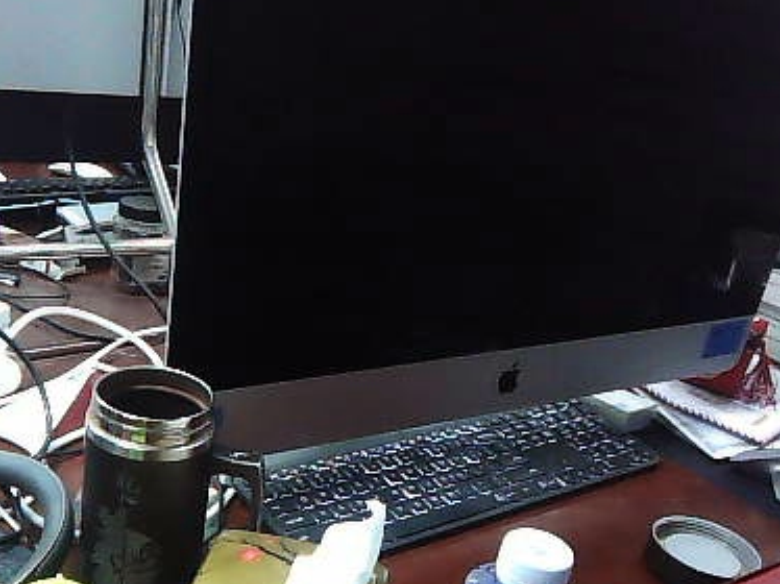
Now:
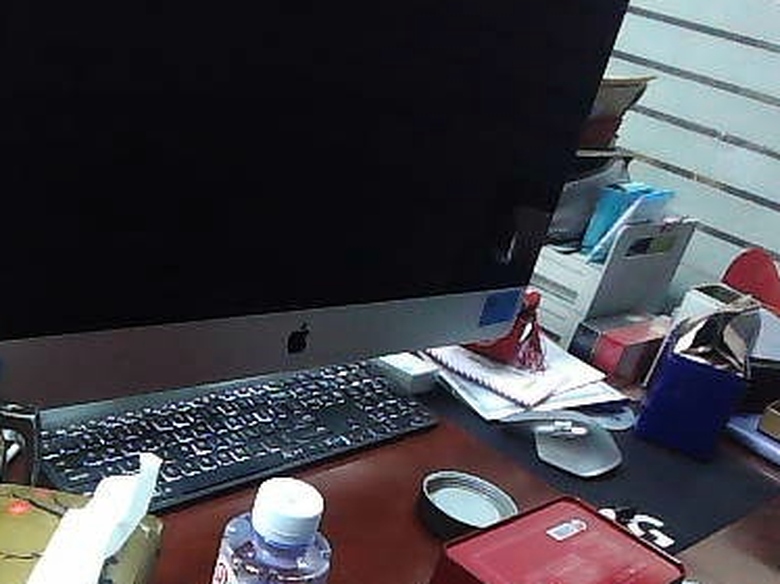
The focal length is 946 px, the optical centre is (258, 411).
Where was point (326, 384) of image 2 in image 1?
[535, 424]
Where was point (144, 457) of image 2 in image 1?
[372, 504]
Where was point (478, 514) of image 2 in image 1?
[717, 562]
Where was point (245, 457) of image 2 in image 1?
[456, 501]
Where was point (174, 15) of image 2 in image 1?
[391, 67]
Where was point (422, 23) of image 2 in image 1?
[642, 51]
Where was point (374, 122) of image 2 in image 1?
[590, 154]
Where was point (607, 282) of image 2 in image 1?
out of view
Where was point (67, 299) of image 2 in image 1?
[285, 348]
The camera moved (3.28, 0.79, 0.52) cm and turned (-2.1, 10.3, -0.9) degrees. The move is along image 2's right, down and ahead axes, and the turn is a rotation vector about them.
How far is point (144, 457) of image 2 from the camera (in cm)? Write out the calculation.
In image 1: (372, 504)
Lens distortion: small
Without the rotation = (372, 504) rotated by (2.1, -10.3, 0.9) degrees = (200, 469)
Parallax in x = 200 - 144 = 56 px
Pixels from centre = 200 - 258 = -58 px
Depth = (focal length * move right - pixels from centre * move ahead) / parallax = (946 * 3.28 - (-58) * 0.52) / 56 = (3102.88 - (-30.16)) / 56 = 3133.04 / 56 = 55.9 cm
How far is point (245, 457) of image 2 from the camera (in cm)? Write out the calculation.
In image 1: (456, 501)
Lens distortion: small
Without the rotation = (456, 501) rotated by (2.1, -10.3, 0.9) degrees = (282, 466)
Parallax in x = 282 - 245 = 37 px
Pixels from centre = 282 - 258 = 24 px
Depth = (focal length * move right - pixels from centre * move ahead) / parallax = (946 * 3.28 - 24 * 0.52) / 37 = (3102.88 - 12.48) / 37 = 3090.4 / 37 = 83.5 cm
